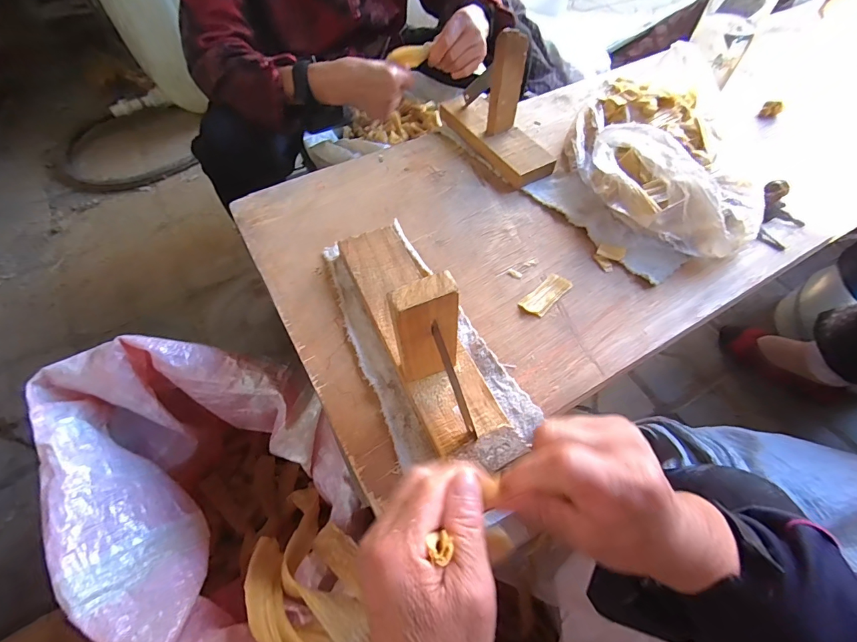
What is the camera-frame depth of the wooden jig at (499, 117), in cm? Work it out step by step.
Edge pixels: (446, 101), (537, 180)
Actual size across the view ≈ 14.3 cm
Apparent size = √((537 − 446)² + (180 − 101)²) = 121 px
Focal length ≈ 400 px
Distance from the camera = focal length × actual size ÷ apparent size = 400 × 14.3 ÷ 121 = 47.3 cm
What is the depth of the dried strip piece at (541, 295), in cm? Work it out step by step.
Edge pixels: (526, 313), (563, 277)
Actual size across the view ≈ 5.0 cm
Apparent size = √((563 − 526)² + (313 − 277)²) = 52 px
Distance from the camera = focal length × actual size ÷ apparent size = 400 × 5.0 ÷ 52 = 38.5 cm
